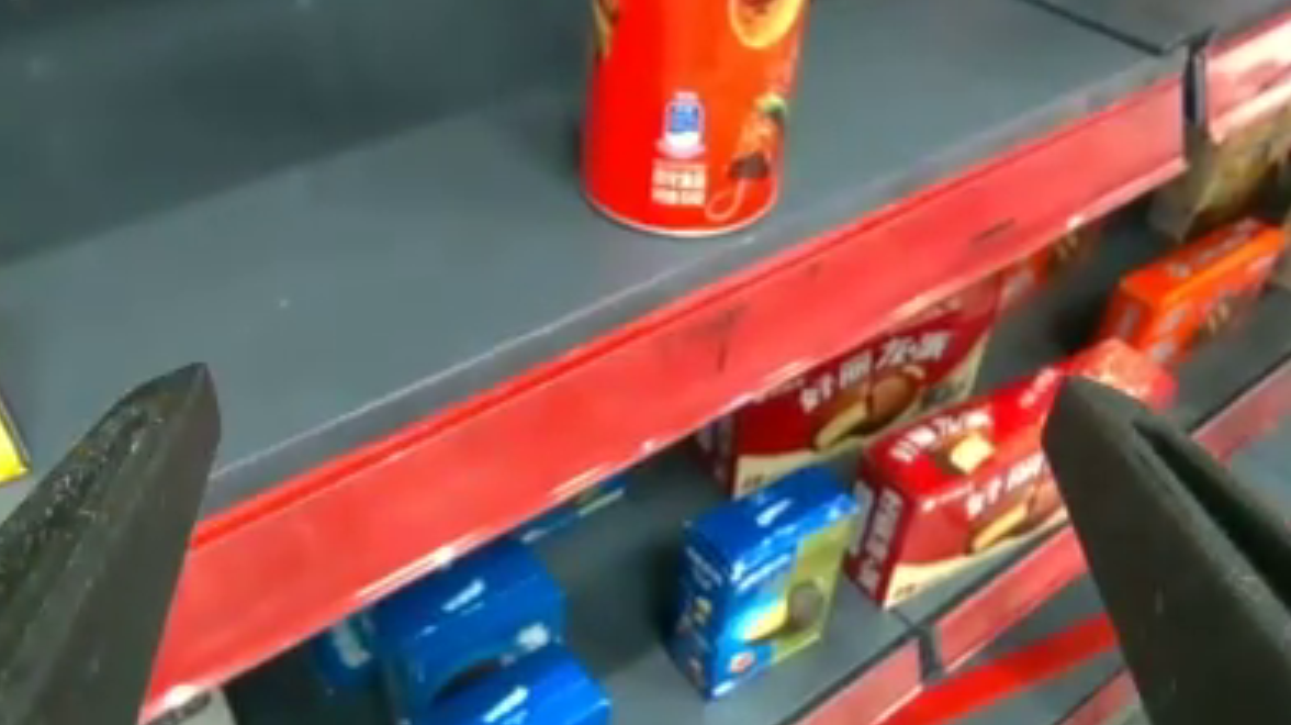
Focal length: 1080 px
Q: i wonder if the blue carton located at x=769, y=538 is wider than 30 centimeters
(A) Yes (B) No
A: (B)
Q: Compare the red shelf lip located at x=337, y=535 with the blue carton located at x=769, y=538: which one is closer to the camera?
(A) the blue carton (B) the red shelf lip
A: (B)
